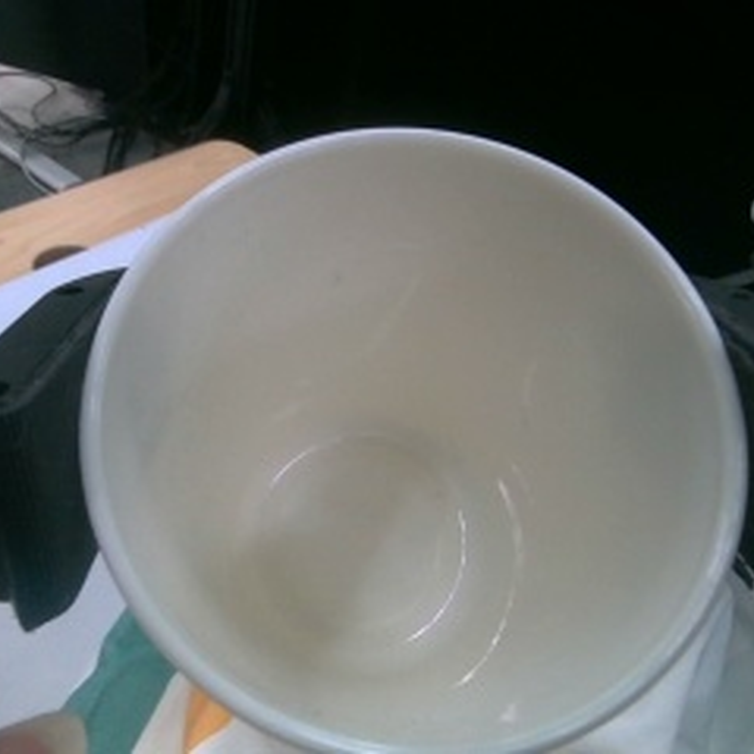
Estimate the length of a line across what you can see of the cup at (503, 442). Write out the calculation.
Actual size ≈ 7.7 cm
Edge pixels: (86, 442), (739, 442)
Apparent size = 739 - 86 = 653 px
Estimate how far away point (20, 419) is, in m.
0.070
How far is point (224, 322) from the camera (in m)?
0.100
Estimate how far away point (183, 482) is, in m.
0.099
